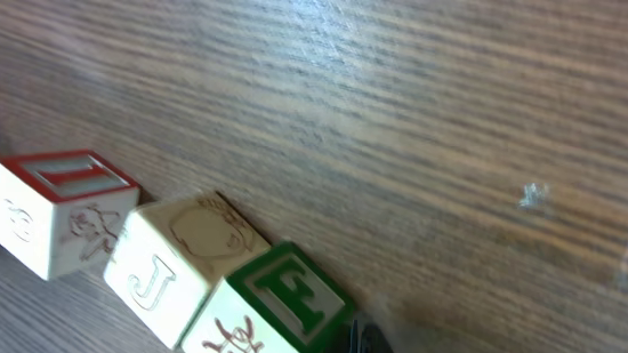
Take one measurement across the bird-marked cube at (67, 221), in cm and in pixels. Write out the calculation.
Physical span ≈ 4.3 cm
Endpoints: (67, 152), (67, 272)
Span in pixels = 272 - 152 = 120 px
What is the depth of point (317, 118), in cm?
10.4
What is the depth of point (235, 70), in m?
0.11
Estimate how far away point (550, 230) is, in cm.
8.8
